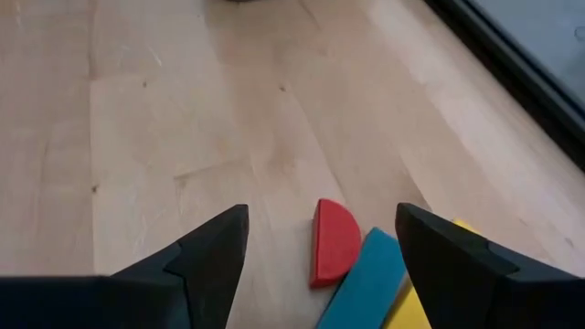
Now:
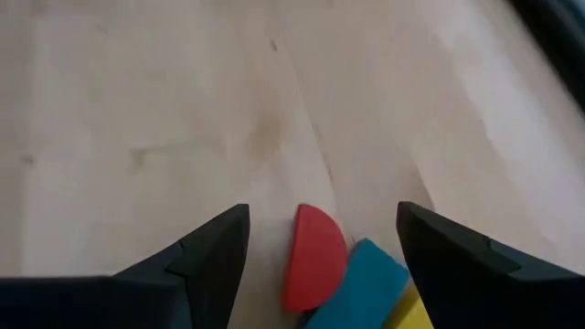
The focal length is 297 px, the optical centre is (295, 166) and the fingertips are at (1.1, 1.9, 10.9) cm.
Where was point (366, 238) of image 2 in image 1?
[374, 227]
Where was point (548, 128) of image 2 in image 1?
[514, 140]
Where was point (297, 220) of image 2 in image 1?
[319, 211]
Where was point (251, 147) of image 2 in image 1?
[271, 165]
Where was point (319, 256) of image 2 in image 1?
[338, 234]
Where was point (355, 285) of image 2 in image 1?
[369, 262]
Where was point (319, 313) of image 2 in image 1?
[341, 290]
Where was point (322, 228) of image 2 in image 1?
[339, 215]
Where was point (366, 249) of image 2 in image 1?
[375, 235]
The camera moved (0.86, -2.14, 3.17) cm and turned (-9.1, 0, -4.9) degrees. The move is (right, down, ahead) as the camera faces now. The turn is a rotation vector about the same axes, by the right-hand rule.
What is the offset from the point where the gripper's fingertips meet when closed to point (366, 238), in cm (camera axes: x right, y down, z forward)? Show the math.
Match in image 1: (374, 227)
Lens distortion: small
Corrected for the turn = (374, 227) rotated by (9.1, 0, 4.9) degrees = (369, 185)
Disparity in y = 185 - 238 = -53 px
Pixels from centre = 185 - 166 = 19 px
Depth = (focal length * move down - pixels from centre * move ahead) / disparity = (297 * (-2.14) - 19 * 3.17) / (-53) = (-635.58 - 60.23) / (-53) = -695.81 / (-53) = 13.1 cm
Right of the camera = (x - centre x) * depth / focal length = (366 - 295) * 13.1 / 297 = 3.1 cm
Down from the camera = (y - centre y) * depth / focal length = (238 - 166) * 13.1 / 297 = 3.2 cm
From the fingertips = (right, down, depth) - fingertips = (3.1, 3.2, 13.1) - (1.1, 1.9, 10.9) = (2.0, 1.3, 2.2) cm
Is that point where the fingertips would close? no
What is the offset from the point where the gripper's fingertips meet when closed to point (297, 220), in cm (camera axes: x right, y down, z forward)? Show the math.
Match in image 1: (319, 211)
Lens distortion: small
Corrected for the turn = (319, 211) rotated by (9.1, 0, 4.9) degrees = (317, 165)
Disparity in y = 165 - 220 = -55 px
Pixels from centre = 165 - 166 = -1 px
Depth = (focal length * move down - pixels from centre * move ahead) / disparity = (297 * (-2.14) - (-1) * 3.17) / (-55) = (-635.58 - (-3.17)) / (-55) = -632.41 / (-55) = 11.5 cm
Right of the camera = (x - centre x) * depth / focal length = (297 - 295) * 11.5 / 297 = 0.1 cm
Down from the camera = (y - centre y) * depth / focal length = (220 - 166) * 11.5 / 297 = 2.1 cm
From the fingertips = (right, down, depth) - fingertips = (0.1, 2.1, 11.5) - (1.1, 1.9, 10.9) = (-1.0, 0.2, 0.6) cm
Is that point where the fingertips would close? yes
